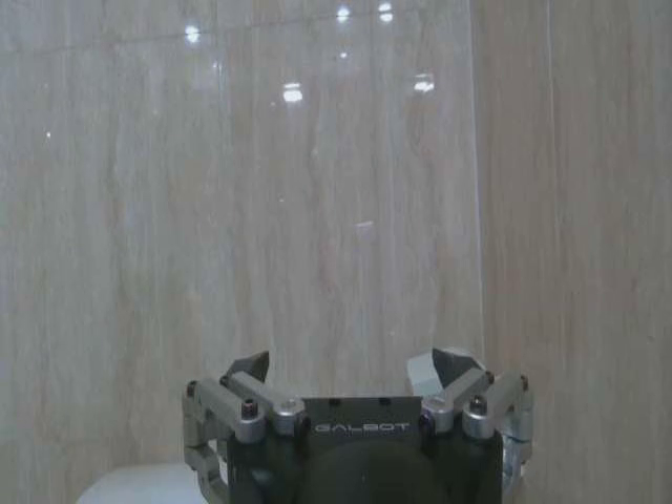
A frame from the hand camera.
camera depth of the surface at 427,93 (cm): 64
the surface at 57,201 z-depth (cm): 69
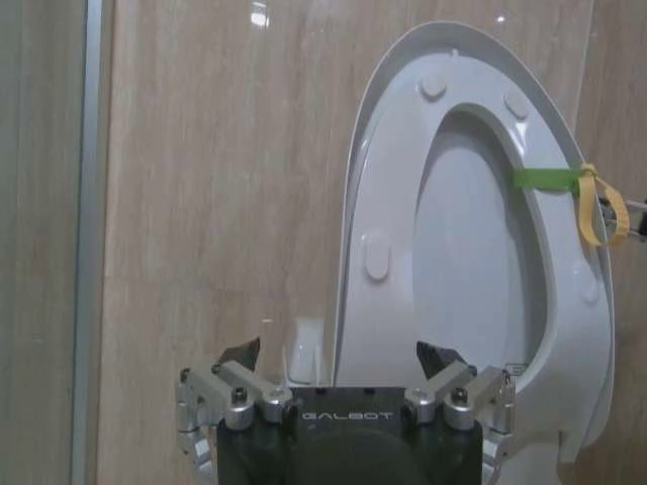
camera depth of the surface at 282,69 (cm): 70
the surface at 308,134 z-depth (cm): 72
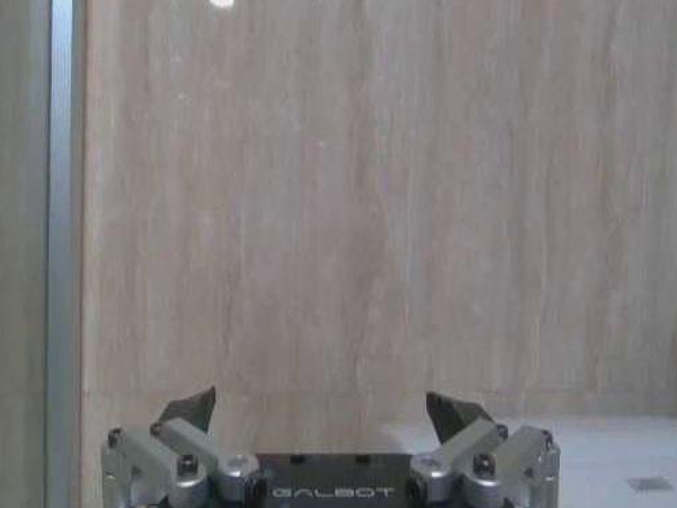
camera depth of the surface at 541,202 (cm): 72
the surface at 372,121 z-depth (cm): 64
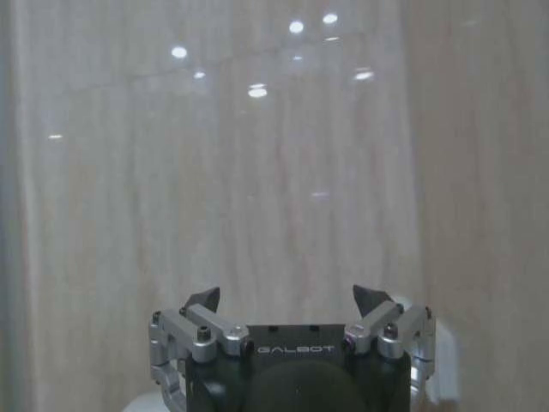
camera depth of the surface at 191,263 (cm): 73
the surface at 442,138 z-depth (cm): 50
